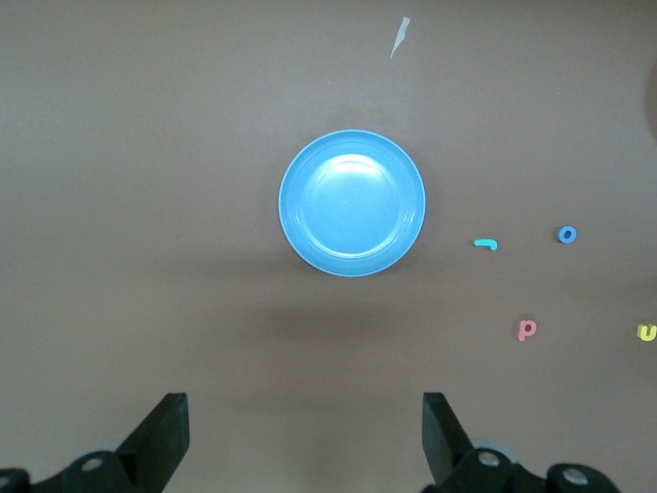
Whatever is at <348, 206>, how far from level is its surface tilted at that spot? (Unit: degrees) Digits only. 2
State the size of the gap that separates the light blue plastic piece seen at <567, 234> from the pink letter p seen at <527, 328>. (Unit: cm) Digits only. 12.3
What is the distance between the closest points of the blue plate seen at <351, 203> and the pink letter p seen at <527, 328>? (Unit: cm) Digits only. 20.8
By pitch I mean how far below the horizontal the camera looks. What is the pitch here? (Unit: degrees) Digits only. 81
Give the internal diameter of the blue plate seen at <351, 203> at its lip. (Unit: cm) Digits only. 18.3
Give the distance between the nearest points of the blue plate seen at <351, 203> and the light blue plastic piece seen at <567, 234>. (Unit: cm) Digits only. 20.0
